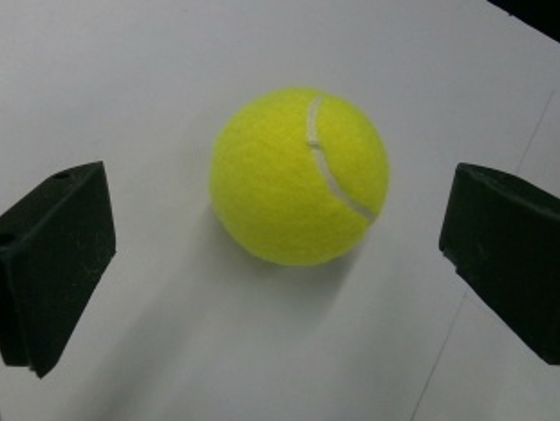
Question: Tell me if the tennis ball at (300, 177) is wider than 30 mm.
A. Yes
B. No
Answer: A

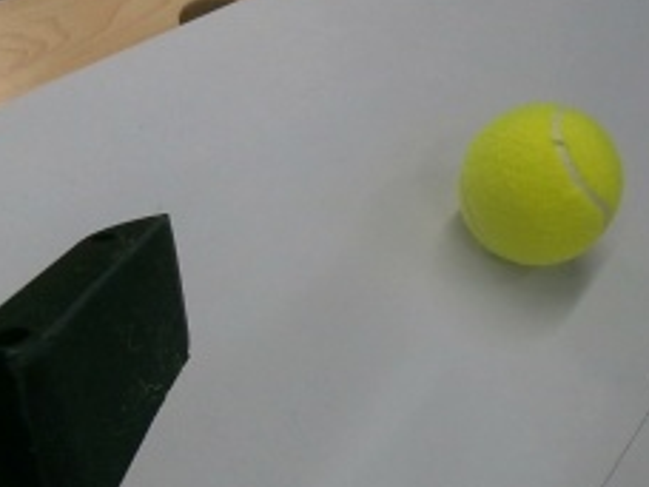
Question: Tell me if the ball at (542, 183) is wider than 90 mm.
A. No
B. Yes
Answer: A

